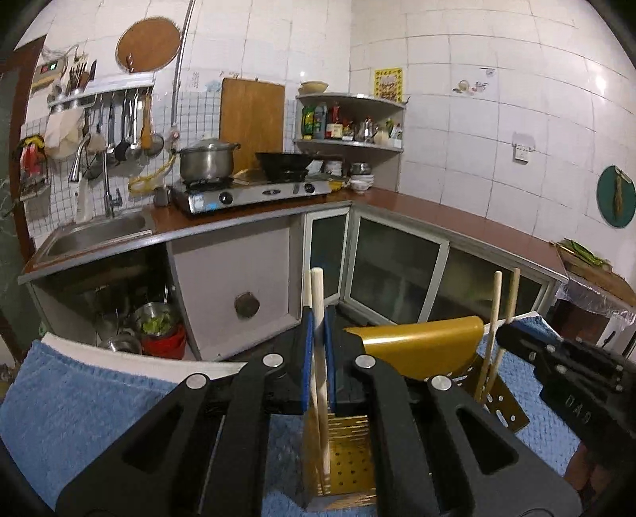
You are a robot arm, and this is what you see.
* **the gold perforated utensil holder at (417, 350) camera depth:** 13 cm
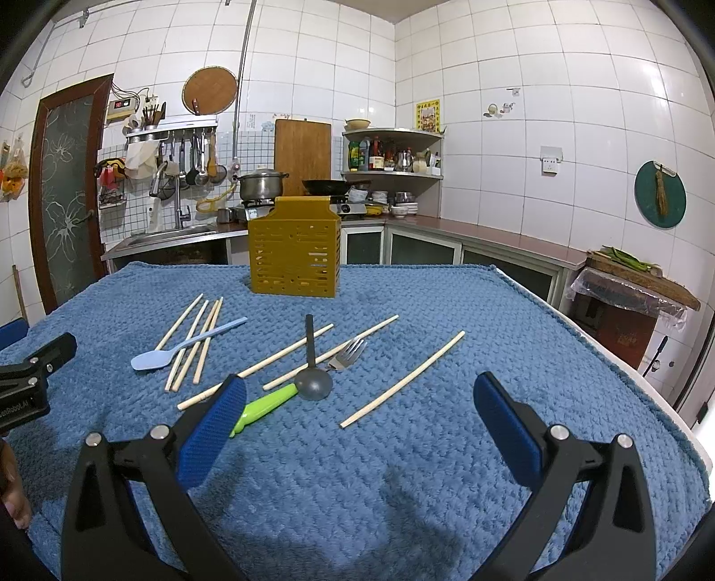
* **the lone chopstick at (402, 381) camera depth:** 25 cm
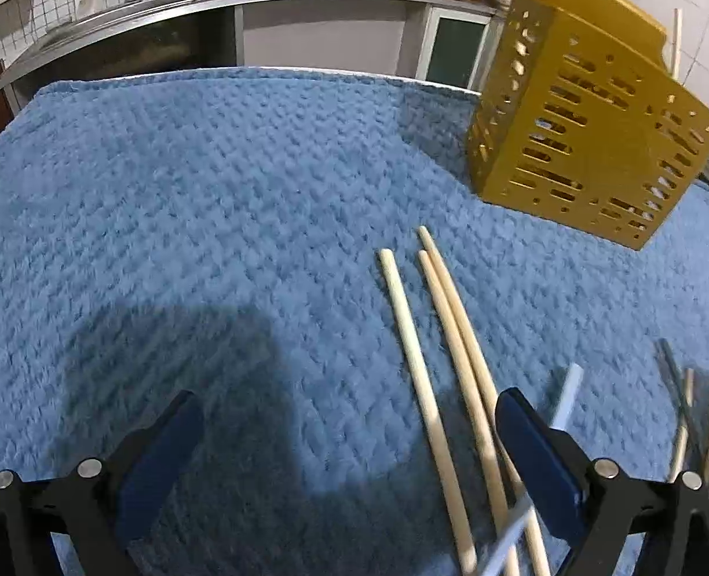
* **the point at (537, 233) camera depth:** 20 cm
